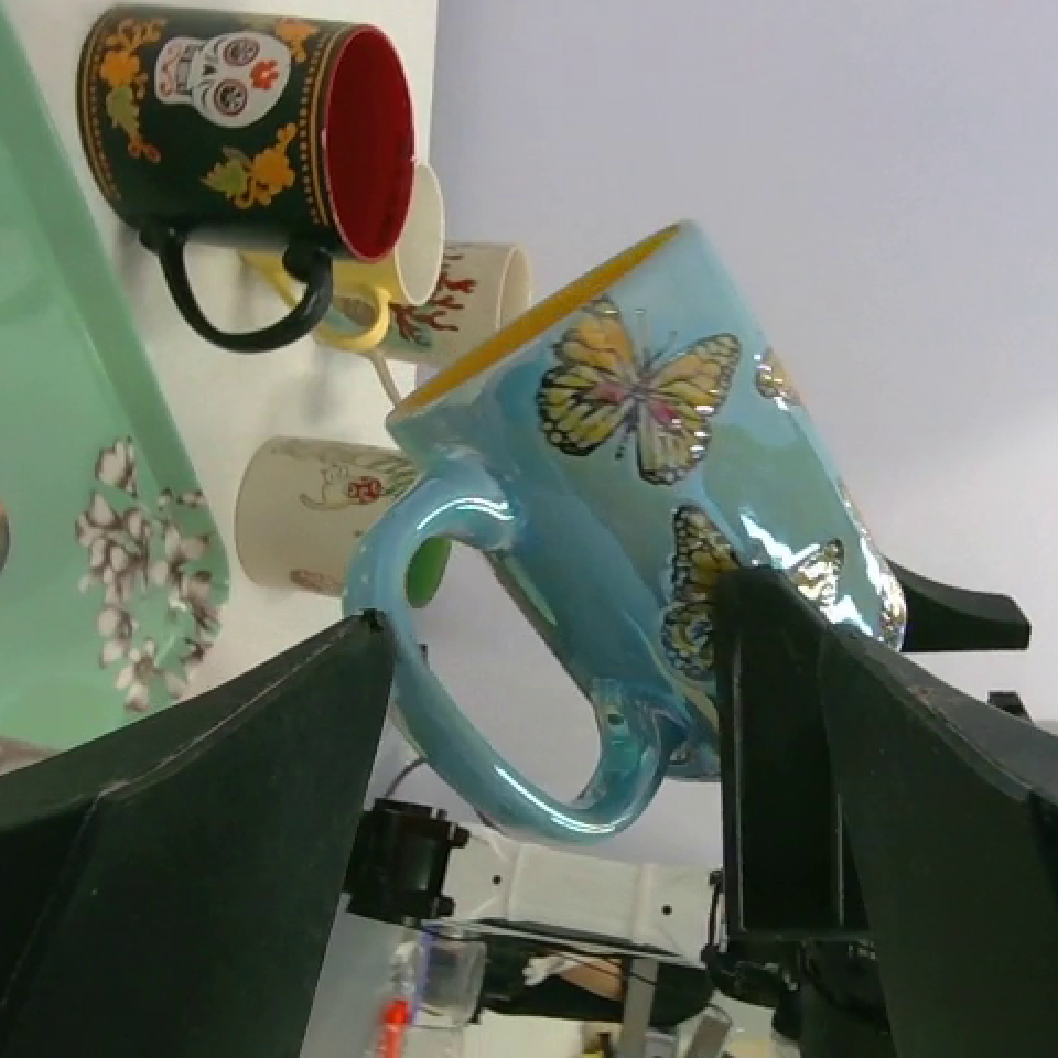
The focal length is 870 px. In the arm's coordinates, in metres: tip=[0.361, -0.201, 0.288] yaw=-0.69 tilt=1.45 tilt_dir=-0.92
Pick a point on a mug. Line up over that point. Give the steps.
Mug: at (239, 131)
Going straight down, the gripper lands at: (372, 609)
Offset right in the image ≈ 0.233 m (measured parallel to the ground, though from here the point appears left of the landing spot)
Offset up in the image ≈ -0.103 m (measured parallel to the ground, though from here the point appears above the landing spot)
Image right, in the arm's axes = (cos(yaw), sin(yaw)) = (cos(-0.69), sin(-0.69)) = (0.771, -0.637)
Image up, in the arm's axes = (-sin(yaw), cos(yaw)) = (0.637, 0.771)
Move = offset right × image right + offset up × image up = 0.233 × (0.771, -0.637) + (-0.103) × (0.637, 0.771) = (0.114, -0.228) m
Target = tip + move = (0.361, -0.201) + (0.114, -0.228) = (0.475, -0.429) m
Distance to move = √(0.114² + (-0.228)²) = 0.255 m
Lined up before moving (within 0.02 m)? 0.255 ≥ 0.02, so no
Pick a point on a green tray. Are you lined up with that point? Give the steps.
Green tray: at (76, 560)
Going straight down, the gripper lands at: (372, 609)
Offset right in the image ≈ 0.078 m (measured parallel to the ground, though from here the point appears left of the landing spot)
Offset up in the image ≈ -0.216 m (measured parallel to the ground, though from here the point appears above the landing spot)
Image right, in the arm's axes = (cos(yaw), sin(yaw)) = (cos(-0.69), sin(-0.69)) = (0.771, -0.637)
Image up, in the arm's axes = (-sin(yaw), cos(yaw)) = (0.637, 0.771)
Move = offset right × image right + offset up × image up = 0.078 × (0.771, -0.637) + (-0.216) × (0.637, 0.771) = (-0.077, -0.216) m
Target = tip + move = (0.361, -0.201) + (-0.077, -0.216) = (0.284, -0.417) m
Distance to move = √((-0.077)² + (-0.216)²) = 0.229 m
Lined up (within 0.02 m)? 0.229 ≥ 0.02, so no
